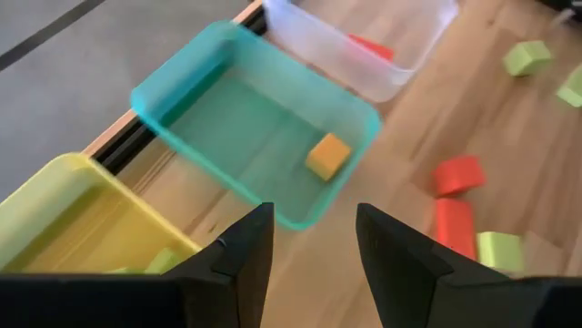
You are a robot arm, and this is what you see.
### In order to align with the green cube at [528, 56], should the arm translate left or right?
right

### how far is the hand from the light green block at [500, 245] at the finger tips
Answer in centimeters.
23.1

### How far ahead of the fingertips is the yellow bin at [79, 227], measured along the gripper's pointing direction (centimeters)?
12.7

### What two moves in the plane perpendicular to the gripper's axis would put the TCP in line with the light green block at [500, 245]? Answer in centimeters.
right by 17.2 / down by 9.7

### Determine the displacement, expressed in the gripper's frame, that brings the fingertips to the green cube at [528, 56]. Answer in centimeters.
right by 27.1 / up by 6.1 / forward by 27.7

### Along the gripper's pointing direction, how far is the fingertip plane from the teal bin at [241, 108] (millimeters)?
224

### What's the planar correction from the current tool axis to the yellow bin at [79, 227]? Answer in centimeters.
left by 19.9 / down by 8.3

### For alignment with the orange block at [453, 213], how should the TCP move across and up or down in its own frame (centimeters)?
right by 14.3 / down by 8.2

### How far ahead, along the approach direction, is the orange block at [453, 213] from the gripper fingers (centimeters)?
15.2

